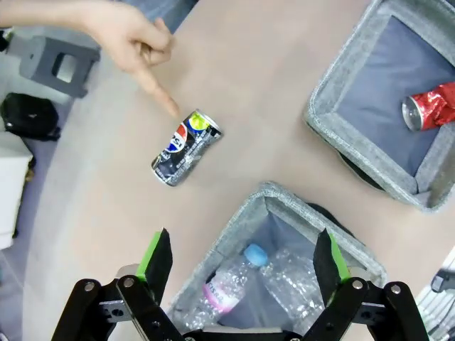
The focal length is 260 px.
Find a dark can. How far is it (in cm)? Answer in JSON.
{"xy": [186, 147], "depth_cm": 36.3}
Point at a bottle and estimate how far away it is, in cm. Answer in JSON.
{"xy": [229, 288], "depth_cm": 37.1}
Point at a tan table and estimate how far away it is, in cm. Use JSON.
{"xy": [92, 235], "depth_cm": 44.1}
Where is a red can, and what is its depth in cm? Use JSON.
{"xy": [429, 106], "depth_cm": 29.5}
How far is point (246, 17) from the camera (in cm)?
37.6
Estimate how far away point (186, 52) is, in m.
0.395
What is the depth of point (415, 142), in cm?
34.0
